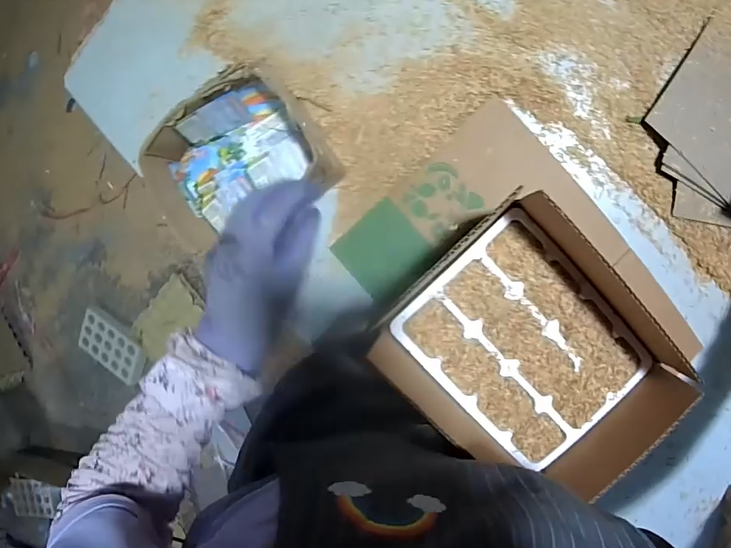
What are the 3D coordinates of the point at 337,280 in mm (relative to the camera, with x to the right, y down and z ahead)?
(-35, 8, 605)

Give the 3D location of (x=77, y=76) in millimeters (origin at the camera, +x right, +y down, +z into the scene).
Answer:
(-496, -319, 655)

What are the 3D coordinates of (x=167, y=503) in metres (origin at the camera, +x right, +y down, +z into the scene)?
(-0.160, 0.195, 0.339)

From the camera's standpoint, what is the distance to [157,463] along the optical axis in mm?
328

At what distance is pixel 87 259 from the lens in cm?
162.5

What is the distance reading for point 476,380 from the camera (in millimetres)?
483

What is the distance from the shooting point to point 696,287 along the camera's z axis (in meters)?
0.511

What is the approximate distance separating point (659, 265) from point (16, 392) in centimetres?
242.3

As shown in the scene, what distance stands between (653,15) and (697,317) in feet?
1.322

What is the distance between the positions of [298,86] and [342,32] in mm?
93

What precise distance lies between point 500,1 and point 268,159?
1.163ft

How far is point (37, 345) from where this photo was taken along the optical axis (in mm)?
1730

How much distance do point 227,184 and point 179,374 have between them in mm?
264

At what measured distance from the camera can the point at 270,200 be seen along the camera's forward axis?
0.358 m

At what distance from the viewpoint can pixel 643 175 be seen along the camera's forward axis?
50.5 cm

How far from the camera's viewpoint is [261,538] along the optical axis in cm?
21.5

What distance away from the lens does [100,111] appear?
65.2 cm
